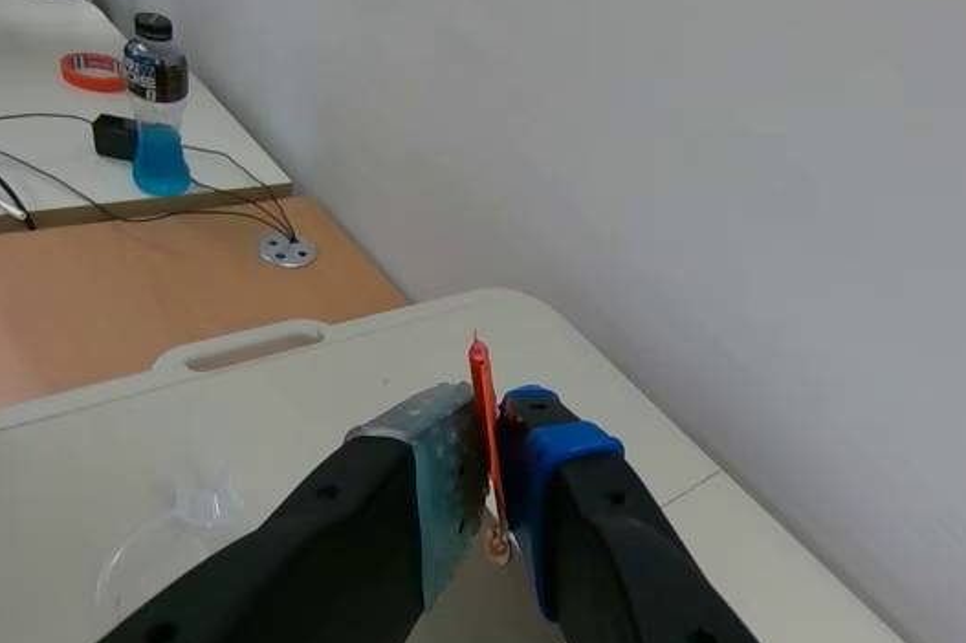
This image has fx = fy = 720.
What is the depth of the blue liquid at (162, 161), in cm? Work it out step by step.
Physical size ≈ 9.0 cm
Opposite edges: (162, 125), (162, 195)
Size in the image = 195 - 125 = 70 px
Depth = focal length * physical size / size in the image = 720 * 9.0 / 70 = 92.6 cm
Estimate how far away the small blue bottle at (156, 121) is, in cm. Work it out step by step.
Physical size ≈ 22.7 cm
Opposite edges: (155, 13), (158, 194)
Size in the image = sqrt((158 - 155)^2 + (194 - 13)^2) = 181 px
Depth = focal length * physical size / size in the image = 720 * 22.7 / 181 = 90.3 cm
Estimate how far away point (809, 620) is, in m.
0.523
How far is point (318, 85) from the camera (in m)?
0.979
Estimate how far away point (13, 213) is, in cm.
85.1
